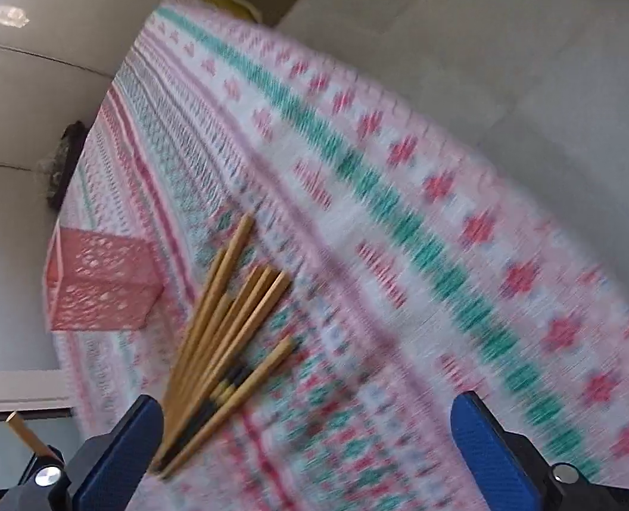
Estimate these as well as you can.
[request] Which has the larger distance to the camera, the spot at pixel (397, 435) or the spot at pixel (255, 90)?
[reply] The spot at pixel (255, 90).
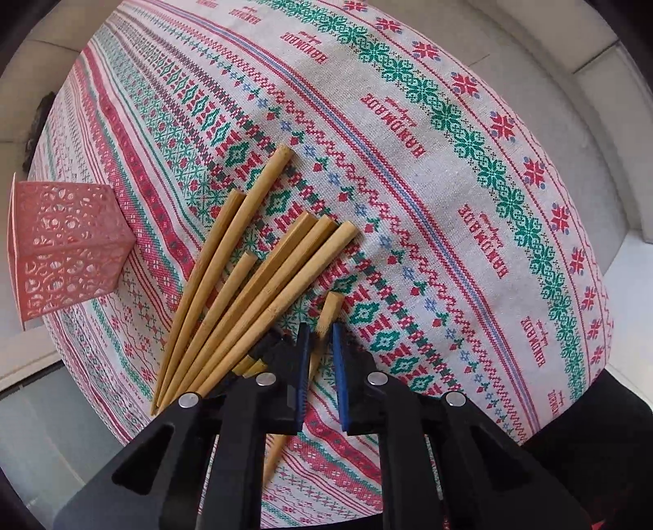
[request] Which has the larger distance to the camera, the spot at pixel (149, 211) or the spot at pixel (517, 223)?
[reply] The spot at pixel (149, 211).
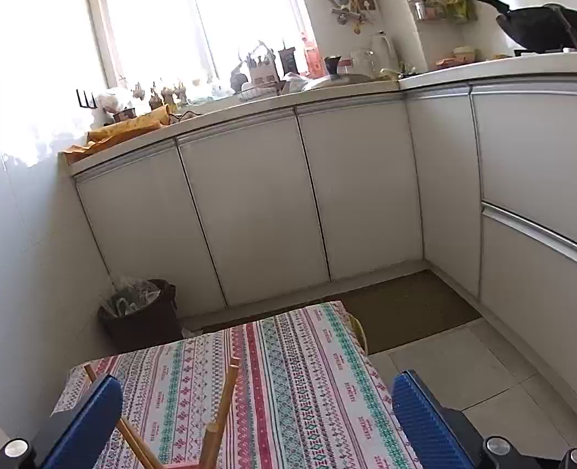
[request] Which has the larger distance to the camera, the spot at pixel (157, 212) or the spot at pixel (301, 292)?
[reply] The spot at pixel (301, 292).
